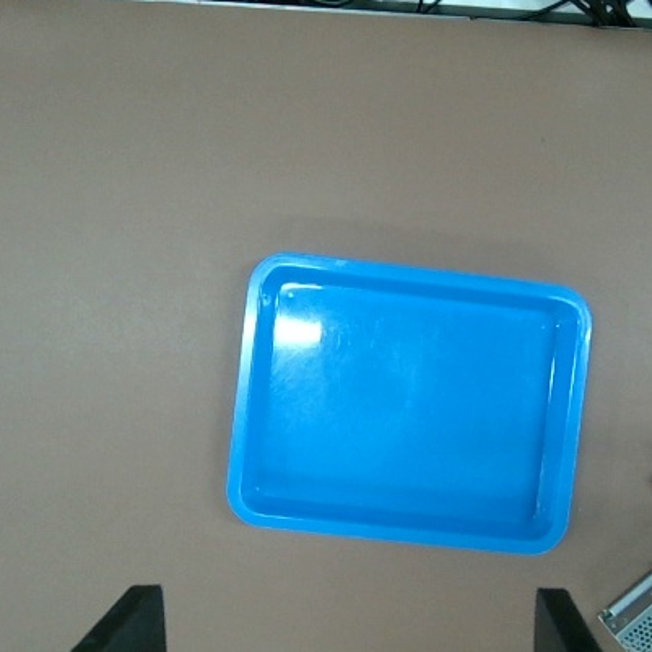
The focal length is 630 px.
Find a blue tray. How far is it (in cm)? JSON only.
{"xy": [410, 395], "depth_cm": 63.7}
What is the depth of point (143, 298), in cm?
62.5
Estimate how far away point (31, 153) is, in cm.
61.7
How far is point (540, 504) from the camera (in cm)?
63.7
